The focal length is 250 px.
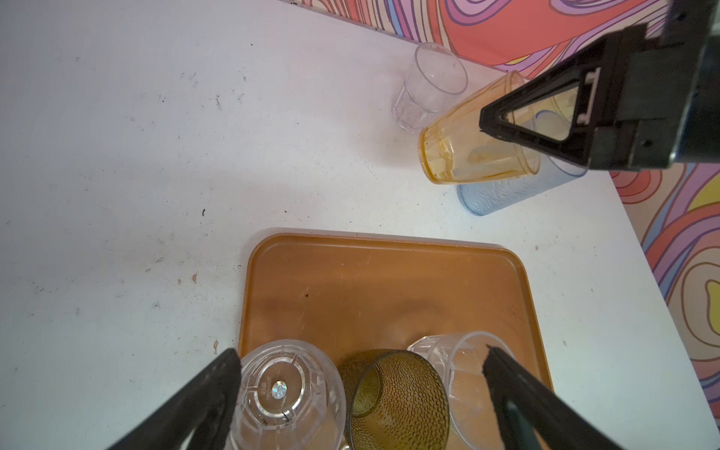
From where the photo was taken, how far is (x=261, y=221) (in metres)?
0.283

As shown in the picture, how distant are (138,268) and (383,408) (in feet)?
0.853

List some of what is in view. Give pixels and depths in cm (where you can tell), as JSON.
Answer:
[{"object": "clear tumbler", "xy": [288, 393]}, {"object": "olive tumbler", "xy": [397, 393], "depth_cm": 23.6}]

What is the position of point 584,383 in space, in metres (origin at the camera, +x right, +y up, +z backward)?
(0.319, -0.218, -0.363)

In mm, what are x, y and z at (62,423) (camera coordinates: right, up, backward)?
(-223, -141, -187)

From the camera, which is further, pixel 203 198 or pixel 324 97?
pixel 324 97

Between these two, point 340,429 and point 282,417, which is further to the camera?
point 282,417

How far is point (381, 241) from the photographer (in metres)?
0.314

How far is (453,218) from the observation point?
14.93 inches

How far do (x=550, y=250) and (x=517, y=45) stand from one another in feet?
1.406

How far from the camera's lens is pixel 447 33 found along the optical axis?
51.8cm

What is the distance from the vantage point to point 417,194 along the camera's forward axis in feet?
1.217

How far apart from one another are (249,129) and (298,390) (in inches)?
10.97

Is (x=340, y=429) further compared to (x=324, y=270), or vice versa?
(x=324, y=270)

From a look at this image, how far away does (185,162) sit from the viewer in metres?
0.275

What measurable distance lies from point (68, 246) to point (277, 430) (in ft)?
0.775

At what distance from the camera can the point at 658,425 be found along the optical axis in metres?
0.385

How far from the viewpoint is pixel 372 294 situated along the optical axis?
29.5 centimetres
